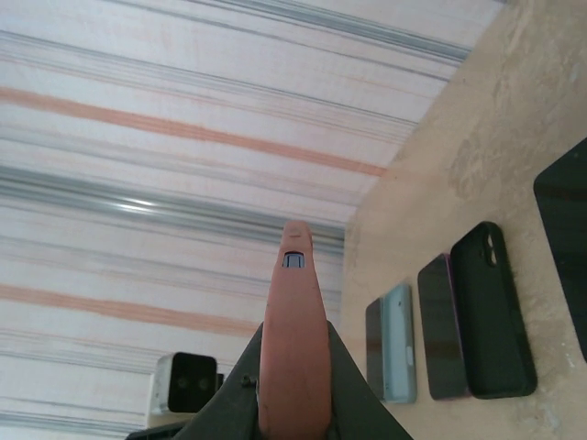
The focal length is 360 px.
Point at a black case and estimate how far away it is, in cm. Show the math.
Position in the image: (496, 347)
Edge pixels: (469, 231), (506, 396)
Span in pixels = √((506 − 469)² + (396 − 231)²) = 169 px
True span ≈ 15.0 cm
Depth = focal length × true span ÷ span in pixels = 360 × 15.0 ÷ 169 = 32.0 cm
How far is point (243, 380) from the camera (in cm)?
6.9
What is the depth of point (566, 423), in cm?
23.7
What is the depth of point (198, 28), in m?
0.466
